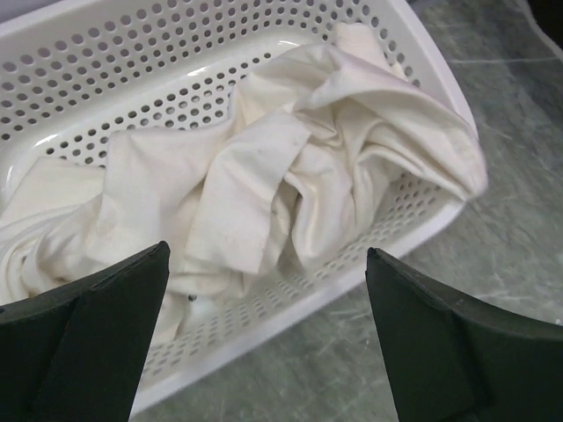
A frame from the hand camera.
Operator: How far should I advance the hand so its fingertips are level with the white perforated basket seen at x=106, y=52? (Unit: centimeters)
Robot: 16.8 centimeters
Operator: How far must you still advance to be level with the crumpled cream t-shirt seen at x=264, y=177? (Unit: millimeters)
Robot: 69 millimeters
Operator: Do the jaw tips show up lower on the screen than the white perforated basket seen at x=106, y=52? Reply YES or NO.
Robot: YES
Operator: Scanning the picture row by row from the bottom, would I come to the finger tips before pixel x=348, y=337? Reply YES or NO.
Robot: NO
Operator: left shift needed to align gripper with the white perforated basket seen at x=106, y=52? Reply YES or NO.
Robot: YES
